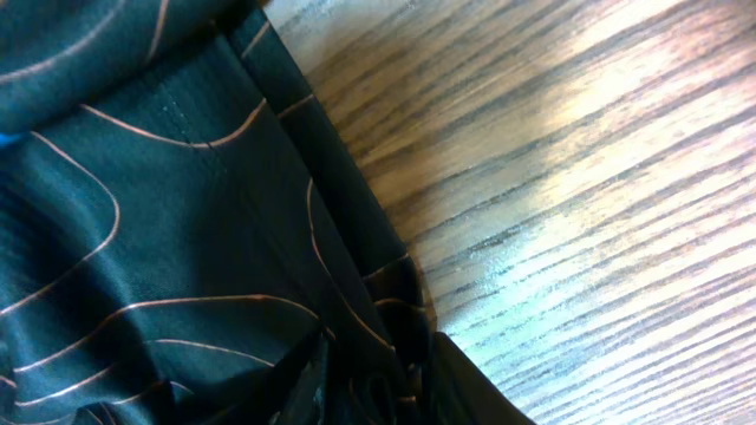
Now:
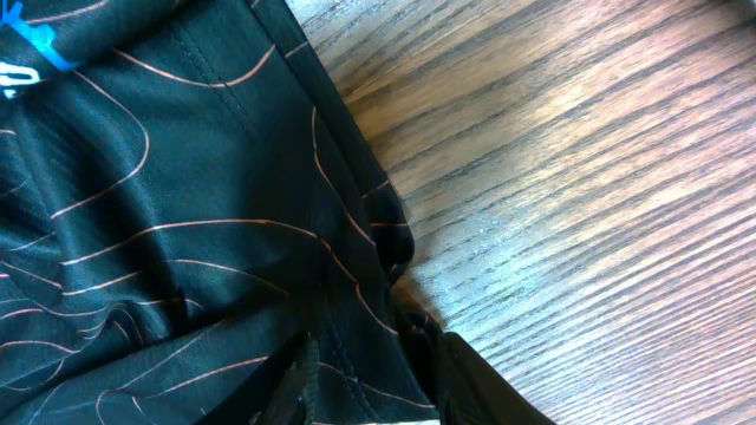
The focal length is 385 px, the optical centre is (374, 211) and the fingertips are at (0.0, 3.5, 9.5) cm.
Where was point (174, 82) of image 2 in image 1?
[149, 140]
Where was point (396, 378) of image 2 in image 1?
out of view
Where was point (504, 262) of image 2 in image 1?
[541, 336]
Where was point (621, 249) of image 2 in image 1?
[676, 321]
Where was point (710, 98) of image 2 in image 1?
out of view
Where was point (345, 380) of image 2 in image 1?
out of view
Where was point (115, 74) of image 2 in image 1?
[78, 132]
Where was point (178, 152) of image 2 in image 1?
[155, 222]
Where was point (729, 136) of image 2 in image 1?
out of view
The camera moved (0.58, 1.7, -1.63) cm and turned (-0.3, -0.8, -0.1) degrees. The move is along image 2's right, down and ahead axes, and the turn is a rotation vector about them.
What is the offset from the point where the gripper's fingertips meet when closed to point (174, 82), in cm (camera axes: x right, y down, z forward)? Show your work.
Match in image 1: (149, 140)
Lens distortion: small
Without the rotation = (149, 140) rotated by (0.3, 0.8, 0.1) degrees = (156, 138)
Parallax in y = 138 - 82 = 56 px
Pixels from centre = 138 - 211 = -73 px
Depth = (focal length · move down - pixels from centre · move ahead) / parallax = (385 · 1.7 - (-73) · (-1.63)) / 56 = (654.5 - 118.99) / 56 = 535.51 / 56 = 9.6 cm
Right of the camera = (x - centre x) · depth / focal length = (174 - 374) · 9.6 / 385 = -5.0 cm
Down from the camera = (y - centre y) · depth / focal length = (82 - 211) · 9.6 / 385 = -3.2 cm
Offset = (right, down, depth) - fingertips = (-5.0, -3.2, 9.6) - (0.0, 3.5, 9.5) = (-5.0, -6.7, 0.1) cm
Between the fingers? no
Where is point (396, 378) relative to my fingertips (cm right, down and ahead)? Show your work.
Match in image 1: out of view, so can't triangulate
Depth ≈ 11.6 cm
Right of the camera = (x - centre x) · depth / focal length = (396 - 374) · 11.6 / 385 = 0.7 cm
Down from the camera = (y - centre y) · depth / focal length = (378 - 211) · 11.6 / 385 = 5.0 cm
Offset = (right, down, depth) - fingertips = (0.7, 5.0, 11.6) - (0.0, 3.5, 9.5) = (0.7, 1.5, 2.1) cm
Between the fingers? no
